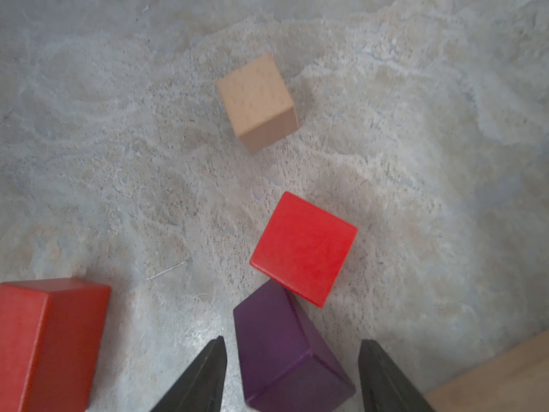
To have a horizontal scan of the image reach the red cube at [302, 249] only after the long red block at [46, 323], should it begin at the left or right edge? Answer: Left.
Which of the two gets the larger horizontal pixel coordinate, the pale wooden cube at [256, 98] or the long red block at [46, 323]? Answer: The pale wooden cube.
